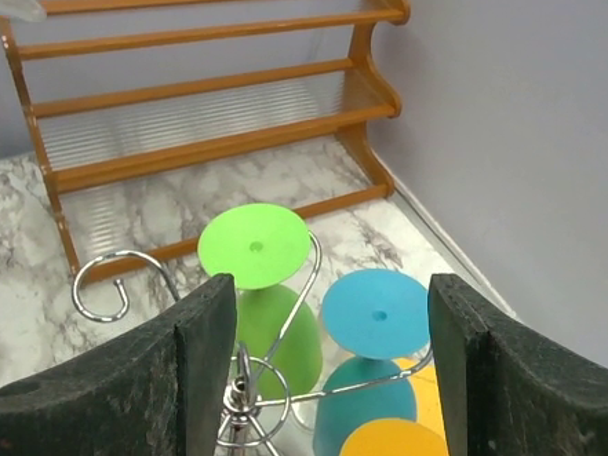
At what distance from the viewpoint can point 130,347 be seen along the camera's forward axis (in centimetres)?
9.6

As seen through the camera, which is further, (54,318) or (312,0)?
(312,0)

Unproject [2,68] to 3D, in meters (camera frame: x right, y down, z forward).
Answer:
(-0.429, -0.229, 0.809)

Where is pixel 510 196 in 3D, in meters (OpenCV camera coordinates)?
(0.287, -0.044, 0.729)

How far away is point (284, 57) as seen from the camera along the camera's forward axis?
89.3cm

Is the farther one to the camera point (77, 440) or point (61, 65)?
point (61, 65)

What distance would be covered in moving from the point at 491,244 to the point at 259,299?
49.1 cm

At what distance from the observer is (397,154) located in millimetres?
922

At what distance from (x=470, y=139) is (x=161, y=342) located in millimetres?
730

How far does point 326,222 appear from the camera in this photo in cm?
85.7

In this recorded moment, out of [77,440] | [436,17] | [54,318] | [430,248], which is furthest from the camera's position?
[430,248]

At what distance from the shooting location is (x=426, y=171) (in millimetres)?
871

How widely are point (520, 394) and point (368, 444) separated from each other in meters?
0.246

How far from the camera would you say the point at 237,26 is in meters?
0.650

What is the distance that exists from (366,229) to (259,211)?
48.2 centimetres

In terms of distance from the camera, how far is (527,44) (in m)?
0.630

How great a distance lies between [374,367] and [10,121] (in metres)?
0.745

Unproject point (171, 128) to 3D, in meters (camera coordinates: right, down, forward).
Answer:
(-0.175, -0.133, 0.741)

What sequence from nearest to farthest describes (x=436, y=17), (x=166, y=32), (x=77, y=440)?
(x=77, y=440)
(x=166, y=32)
(x=436, y=17)

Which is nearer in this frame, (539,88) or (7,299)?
(539,88)

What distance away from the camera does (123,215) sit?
81.4 centimetres

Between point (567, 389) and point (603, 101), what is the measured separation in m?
0.604

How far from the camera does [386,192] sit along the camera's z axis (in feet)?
2.929
